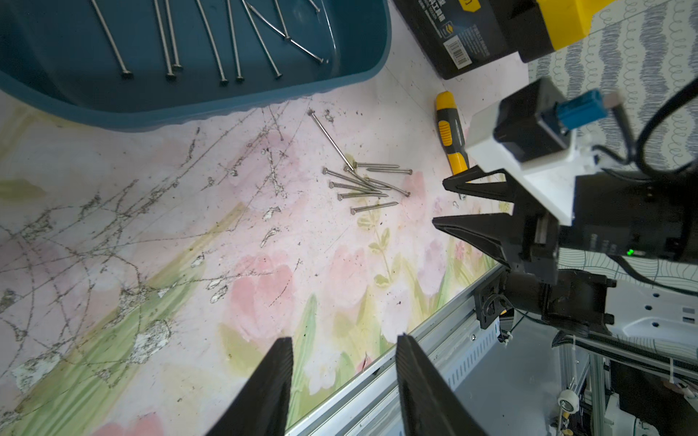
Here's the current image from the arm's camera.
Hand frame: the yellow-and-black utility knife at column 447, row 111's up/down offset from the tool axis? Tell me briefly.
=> Estimate: 5.2 cm up.
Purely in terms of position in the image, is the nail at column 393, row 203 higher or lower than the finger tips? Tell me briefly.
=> The nail at column 393, row 203 is higher in the image.
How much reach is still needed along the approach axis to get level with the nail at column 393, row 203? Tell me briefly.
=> About 21.6 cm.
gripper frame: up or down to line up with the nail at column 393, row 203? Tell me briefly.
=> It's down in the gripper's frame.
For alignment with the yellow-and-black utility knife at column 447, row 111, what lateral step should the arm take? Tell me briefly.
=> Around 14.4 cm to the right.
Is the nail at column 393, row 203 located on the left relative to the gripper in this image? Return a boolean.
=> False
